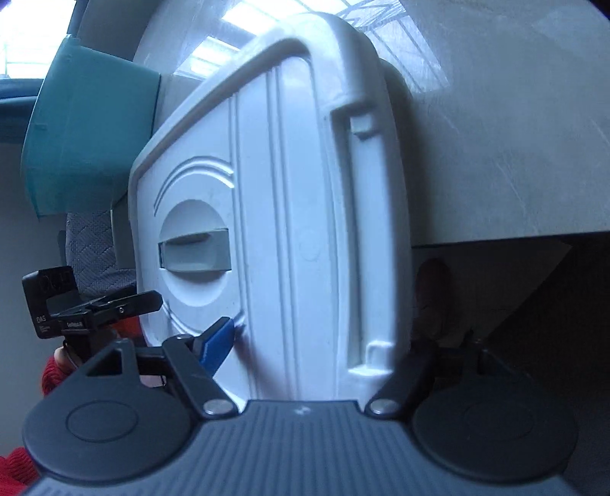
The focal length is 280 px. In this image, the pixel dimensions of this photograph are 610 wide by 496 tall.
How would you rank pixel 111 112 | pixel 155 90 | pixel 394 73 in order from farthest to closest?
pixel 155 90 > pixel 111 112 > pixel 394 73

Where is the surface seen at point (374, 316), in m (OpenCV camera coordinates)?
(0.025, 0.022, 0.097)

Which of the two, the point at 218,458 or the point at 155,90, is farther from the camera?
the point at 155,90

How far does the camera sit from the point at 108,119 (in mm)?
274

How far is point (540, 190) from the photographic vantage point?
0.265 ft

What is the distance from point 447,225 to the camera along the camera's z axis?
0.358 feet

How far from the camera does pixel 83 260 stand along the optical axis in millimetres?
784

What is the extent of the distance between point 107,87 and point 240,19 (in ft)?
0.70

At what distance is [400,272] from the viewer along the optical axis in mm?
93

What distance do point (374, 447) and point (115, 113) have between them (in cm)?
42.3

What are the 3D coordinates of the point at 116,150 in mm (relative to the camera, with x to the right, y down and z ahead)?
(-245, -135, 291)

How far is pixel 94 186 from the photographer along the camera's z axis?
28.7 centimetres

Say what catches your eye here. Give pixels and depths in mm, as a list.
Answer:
- pale tabletop (515, 153): 87 mm
- teal tub (92, 141): 259 mm

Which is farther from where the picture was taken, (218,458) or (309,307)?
(309,307)

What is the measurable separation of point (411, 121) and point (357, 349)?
0.10m

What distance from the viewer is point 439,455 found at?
38 millimetres

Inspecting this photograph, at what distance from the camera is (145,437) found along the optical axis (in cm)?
4.1

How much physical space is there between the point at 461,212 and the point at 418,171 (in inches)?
1.04
